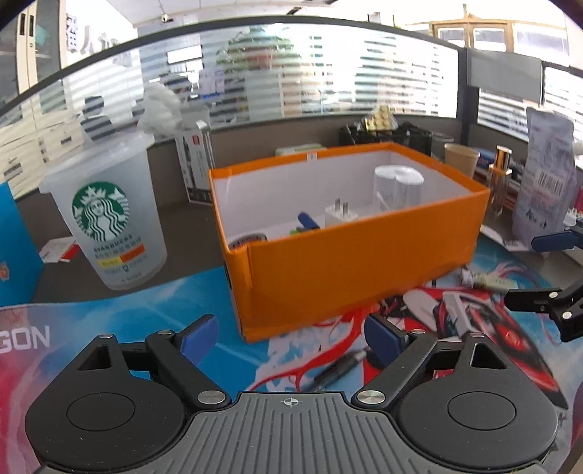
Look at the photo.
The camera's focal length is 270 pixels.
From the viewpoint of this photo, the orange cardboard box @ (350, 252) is 210 mm away.
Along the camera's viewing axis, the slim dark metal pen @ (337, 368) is 213 mm out.
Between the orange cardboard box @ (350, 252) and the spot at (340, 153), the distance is 220 mm.
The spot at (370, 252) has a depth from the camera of 217 mm.
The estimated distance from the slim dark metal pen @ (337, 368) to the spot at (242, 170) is 262 mm.
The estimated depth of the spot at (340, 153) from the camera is 375 mm.
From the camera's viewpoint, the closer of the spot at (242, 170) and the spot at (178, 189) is the spot at (242, 170).
